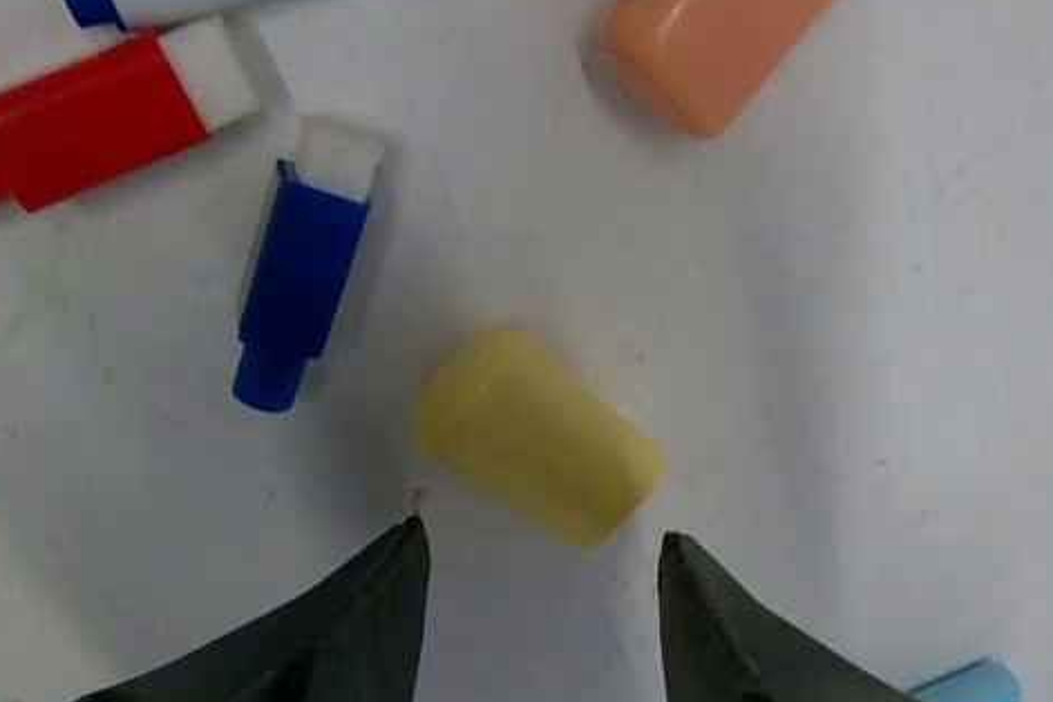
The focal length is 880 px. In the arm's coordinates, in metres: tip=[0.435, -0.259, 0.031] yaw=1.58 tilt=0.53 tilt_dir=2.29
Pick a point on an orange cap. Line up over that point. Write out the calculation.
Orange cap: at (750, 3)
Going straight down, the gripper lands at: (543, 547)
Offset right in the picture: about 0.029 m
Offset up in the picture: about 0.084 m
Picture right, in the arm's axes = (cos(yaw), sin(yaw)) = (cos(1.58), sin(1.58)) = (-0.009, 1.000)
Picture up, in the arm's axes = (-sin(yaw), cos(yaw)) = (-1.000, -0.009)
Move = offset right * picture right + offset up * picture up = 0.029 * (-0.009, 1.000) + 0.084 * (-1.000, -0.009) = (-0.084, 0.028) m
New position = tip + move = (0.435, -0.259) + (-0.084, 0.028) = (0.351, -0.231) m
Distance to move = sqrt((-0.084)^2 + 0.028^2) = 0.089 m
Lined up to begin with (within 0.02 m)? 0.089 >= 0.02, so no
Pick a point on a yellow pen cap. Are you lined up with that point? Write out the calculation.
Yellow pen cap: at (539, 437)
Going straight down, the gripper lands at: (543, 547)
Offset right in the picture: about -0.002 m
Offset up in the picture: about 0.023 m
Picture right, in the arm's axes = (cos(yaw), sin(yaw)) = (cos(1.58), sin(1.58)) = (-0.009, 1.000)
Picture up, in the arm's axes = (-sin(yaw), cos(yaw)) = (-1.000, -0.009)
Move = offset right * picture right + offset up * picture up = -0.002 * (-0.009, 1.000) + 0.023 * (-1.000, -0.009) = (-0.023, -0.002) m
New position = tip + move = (0.435, -0.259) + (-0.023, -0.002) = (0.412, -0.261) m
Distance to move = sqrt((-0.023)^2 + (-0.002)^2) = 0.023 m
Lined up (within 0.02 m)? 0.023 >= 0.02, so no
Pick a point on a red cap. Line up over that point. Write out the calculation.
Red cap: at (70, 121)
Going straight down, the gripper lands at: (543, 547)
Offset right in the picture: about -0.054 m
Offset up in the picture: about 0.073 m
Picture right, in the arm's axes = (cos(yaw), sin(yaw)) = (cos(1.58), sin(1.58)) = (-0.009, 1.000)
Picture up, in the arm's axes = (-sin(yaw), cos(yaw)) = (-1.000, -0.009)
Move = offset right * picture right + offset up * picture up = -0.054 * (-0.009, 1.000) + 0.073 * (-1.000, -0.009) = (-0.073, -0.055) m
New position = tip + move = (0.435, -0.259) + (-0.073, -0.055) = (0.362, -0.314) m
Distance to move = sqrt((-0.073)^2 + (-0.055)^2) = 0.091 m
Lined up to begin with (within 0.02 m)? 0.091 >= 0.02, so no
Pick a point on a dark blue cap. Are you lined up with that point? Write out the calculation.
Dark blue cap: at (302, 271)
Going straight down, the gripper lands at: (543, 547)
Offset right in the picture: about -0.032 m
Offset up in the picture: about 0.052 m
Picture right, in the arm's axes = (cos(yaw), sin(yaw)) = (cos(1.58), sin(1.58)) = (-0.009, 1.000)
Picture up, in the arm's axes = (-sin(yaw), cos(yaw)) = (-1.000, -0.009)
Move = offset right * picture right + offset up * picture up = -0.032 * (-0.009, 1.000) + 0.052 * (-1.000, -0.009) = (-0.052, -0.032) m
New position = tip + move = (0.435, -0.259) + (-0.052, -0.032) = (0.383, -0.291) m
Distance to move = sqrt((-0.052)^2 + (-0.032)^2) = 0.061 m
Lined up (within 0.02 m)? 0.061 >= 0.02, so no
